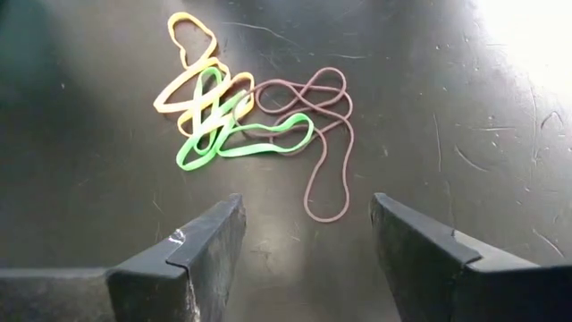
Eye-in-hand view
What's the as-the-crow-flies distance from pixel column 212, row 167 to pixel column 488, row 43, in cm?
24 centimetres
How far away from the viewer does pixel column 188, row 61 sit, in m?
0.27 metres
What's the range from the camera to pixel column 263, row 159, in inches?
9 inches
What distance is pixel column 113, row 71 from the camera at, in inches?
11 inches
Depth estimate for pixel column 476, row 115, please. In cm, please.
21 centimetres
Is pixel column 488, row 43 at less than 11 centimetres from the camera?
no
